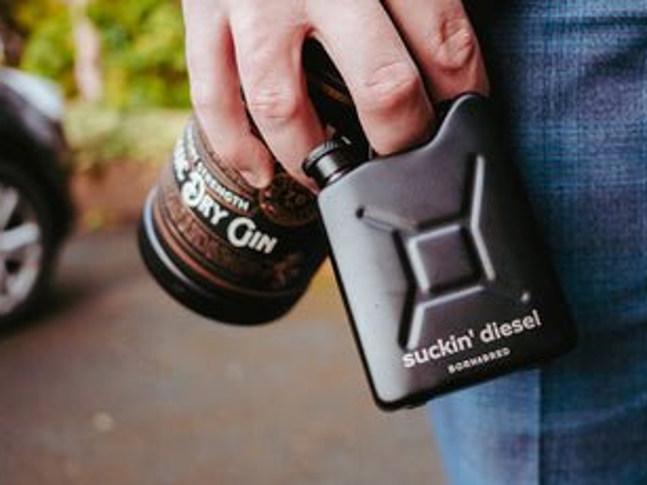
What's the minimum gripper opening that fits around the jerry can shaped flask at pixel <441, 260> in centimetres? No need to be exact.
~8 centimetres
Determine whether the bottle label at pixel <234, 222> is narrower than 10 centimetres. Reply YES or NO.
YES
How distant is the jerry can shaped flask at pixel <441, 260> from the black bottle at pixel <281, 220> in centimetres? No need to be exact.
~10 centimetres
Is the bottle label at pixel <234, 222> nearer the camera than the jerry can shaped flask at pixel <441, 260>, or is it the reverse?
the jerry can shaped flask
